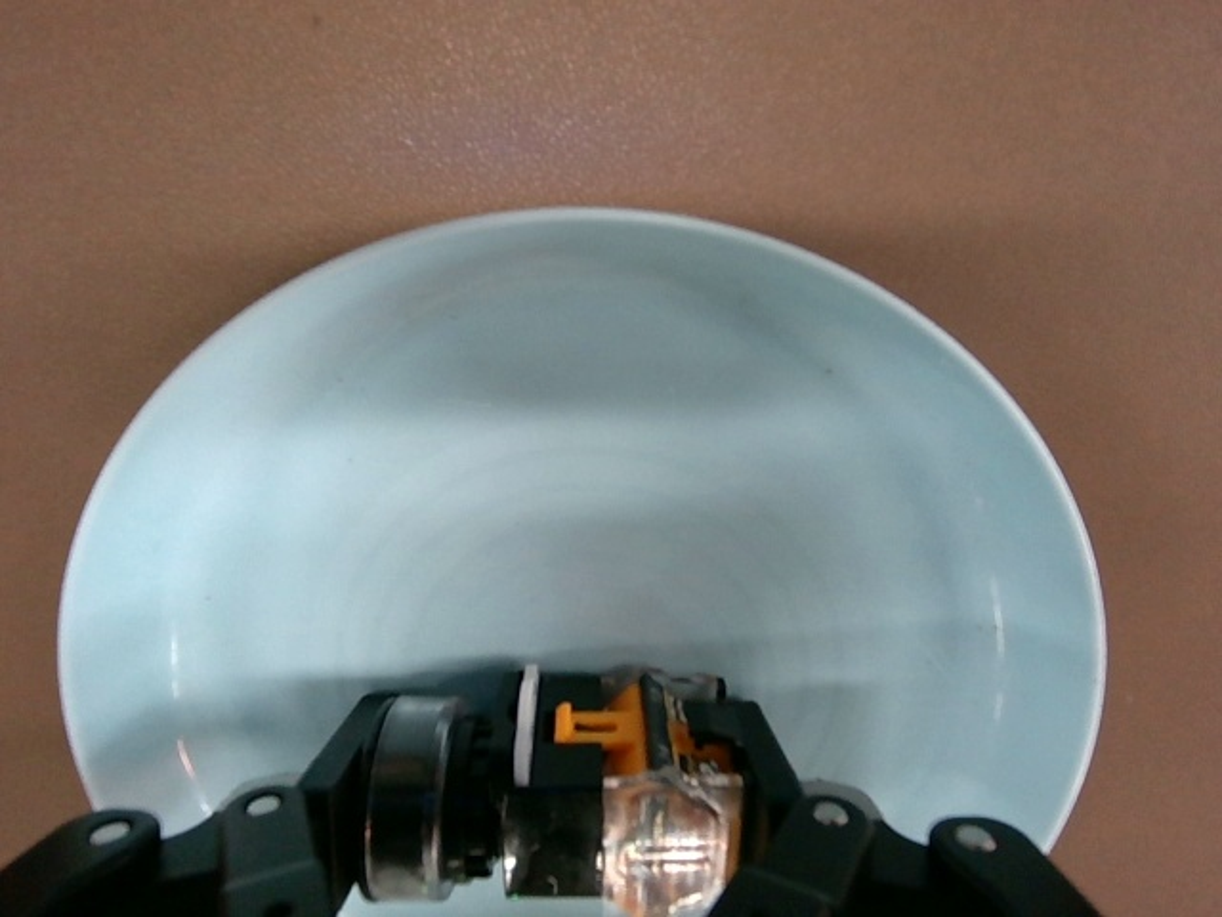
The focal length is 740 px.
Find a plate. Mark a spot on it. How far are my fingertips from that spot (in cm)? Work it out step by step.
Where the fingertips would meet: at (566, 730), depth ≈ 16.4 cm
Plate: at (548, 438), depth ≈ 13.0 cm
Forward = object depth − fingertip depth = 13.0 − 16.4 = -3.4 cm
Right of the fingertips ≈ -0.1 cm
Down from the fingertips ≈ -6.4 cm
Straight-line distance = √(forward² + right² + down²) = √((-3.4)² + (-0.1)² + (-6.4)²) = 7.2 cm
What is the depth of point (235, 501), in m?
0.13
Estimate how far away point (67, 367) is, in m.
0.13
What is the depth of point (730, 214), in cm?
12.1
